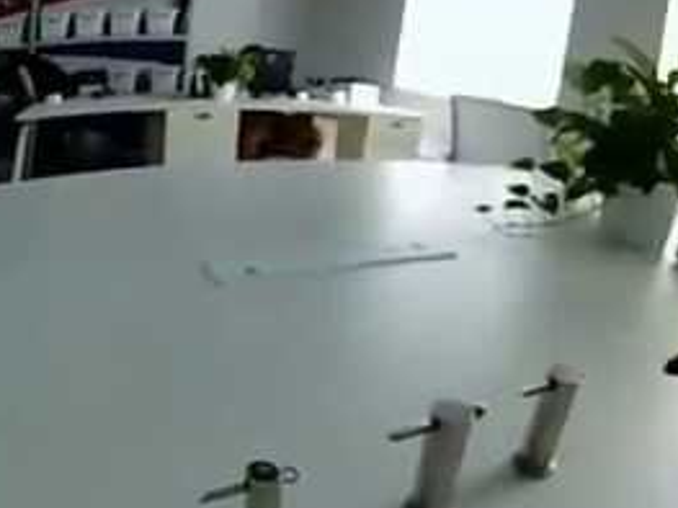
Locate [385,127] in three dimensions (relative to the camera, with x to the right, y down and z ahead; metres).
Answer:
(0.288, -0.818, 3.453)

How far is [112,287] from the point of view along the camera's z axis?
47.6cm

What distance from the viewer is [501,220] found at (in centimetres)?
86.5

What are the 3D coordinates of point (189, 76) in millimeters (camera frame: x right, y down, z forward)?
(-1450, -1771, 5024)

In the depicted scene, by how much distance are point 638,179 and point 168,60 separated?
4984 mm

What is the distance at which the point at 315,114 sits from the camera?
12.522 feet

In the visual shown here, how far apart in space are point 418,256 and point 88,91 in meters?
4.901

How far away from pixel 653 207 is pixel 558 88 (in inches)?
103.81

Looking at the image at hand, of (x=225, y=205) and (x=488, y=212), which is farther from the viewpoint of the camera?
(x=488, y=212)

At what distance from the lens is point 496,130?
180.0 centimetres

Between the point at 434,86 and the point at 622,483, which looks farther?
the point at 434,86

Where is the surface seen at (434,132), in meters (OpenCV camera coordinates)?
(0.734, -0.971, 4.212)

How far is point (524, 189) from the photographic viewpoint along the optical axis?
32.35 inches

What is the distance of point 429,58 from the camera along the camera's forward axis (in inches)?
166.22

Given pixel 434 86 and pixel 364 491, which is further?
pixel 434 86

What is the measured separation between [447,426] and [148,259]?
0.414m

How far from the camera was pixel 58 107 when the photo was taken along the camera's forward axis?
278.0 cm

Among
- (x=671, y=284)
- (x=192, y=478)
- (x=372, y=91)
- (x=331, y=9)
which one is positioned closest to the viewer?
(x=192, y=478)

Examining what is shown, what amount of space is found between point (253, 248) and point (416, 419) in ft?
1.084

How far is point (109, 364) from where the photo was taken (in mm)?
351

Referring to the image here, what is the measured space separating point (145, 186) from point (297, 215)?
29.2 cm

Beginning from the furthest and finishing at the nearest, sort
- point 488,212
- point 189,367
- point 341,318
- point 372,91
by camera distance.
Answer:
point 372,91, point 488,212, point 341,318, point 189,367

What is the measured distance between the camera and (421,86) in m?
4.321
